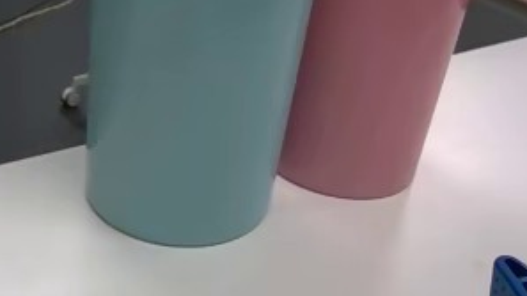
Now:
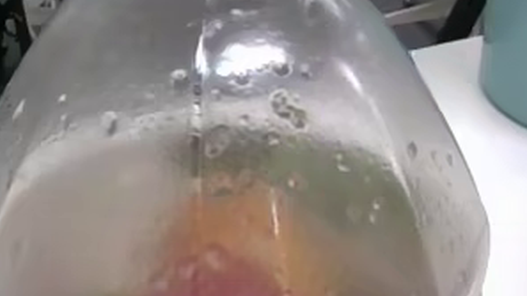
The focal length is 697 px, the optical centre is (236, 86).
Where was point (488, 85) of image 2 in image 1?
[86, 193]
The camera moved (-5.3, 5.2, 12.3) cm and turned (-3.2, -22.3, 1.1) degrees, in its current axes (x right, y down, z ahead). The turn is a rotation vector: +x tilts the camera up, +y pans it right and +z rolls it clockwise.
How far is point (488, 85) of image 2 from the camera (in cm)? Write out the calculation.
In image 1: (86, 193)
Lens distortion: small
Without the rotation = (86, 193) rotated by (3.2, 22.3, -1.1) degrees = (363, 153)
Parallax in x = 363 - 488 = -125 px
Pixels from centre = 363 - 236 = 127 px
Depth = (focal length * move right - pixels from centre * move ahead) / parallax = (697 * (-5.3) - 127 * 12.3) / (-125) = (-3694.1 - 1562.1) / (-125) = -5256.2 / (-125) = 42.0 cm
